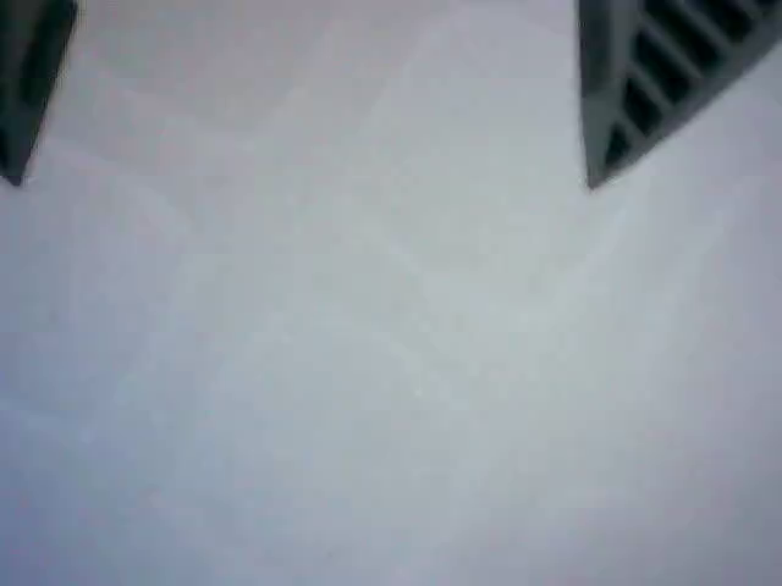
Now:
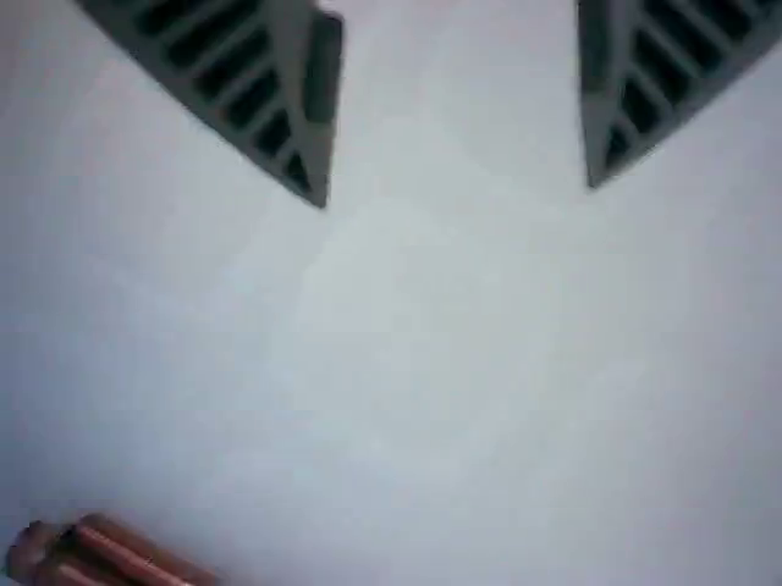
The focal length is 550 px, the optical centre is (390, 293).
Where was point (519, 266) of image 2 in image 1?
[556, 199]
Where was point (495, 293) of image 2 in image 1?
[526, 230]
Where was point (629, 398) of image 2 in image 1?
[673, 350]
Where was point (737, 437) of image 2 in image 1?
out of view
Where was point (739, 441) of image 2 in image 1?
out of view
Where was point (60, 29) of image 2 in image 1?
out of view
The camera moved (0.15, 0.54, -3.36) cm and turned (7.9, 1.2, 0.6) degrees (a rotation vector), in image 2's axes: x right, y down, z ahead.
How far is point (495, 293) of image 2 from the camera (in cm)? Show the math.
In image 1: (526, 230)
Lens distortion: small
With the camera's turn undone = (526, 230) rotated by (-7.9, -1.2, -0.6) degrees = (513, 305)
Disparity in x = 513 − 495 = 18 px
Pixels from centre = 513 − 390 = 123 px
Depth = (focal length × move right − pixels from centre × move ahead) / disparity = (550 × 0.15 − 123 × (-3.36)) / 18 = (82.5 − (-413.28)) / 18 = 495.78 / 18 = 27.5 cm
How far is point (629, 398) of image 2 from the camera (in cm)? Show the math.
In image 1: (673, 350)
Lens distortion: small
With the camera's turn undone = (673, 350) rotated by (-7.9, -1.2, -0.6) degrees = (666, 424)
Disparity in x = 666 − 629 = 37 px
Pixels from centre = 666 − 390 = 276 px
Depth = (focal length × move right − pixels from centre × move ahead) / disparity = (550 × 0.15 − 276 × (-3.36)) / 37 = (82.5 − (-927.36)) / 37 = 1009.86 / 37 = 27.3 cm
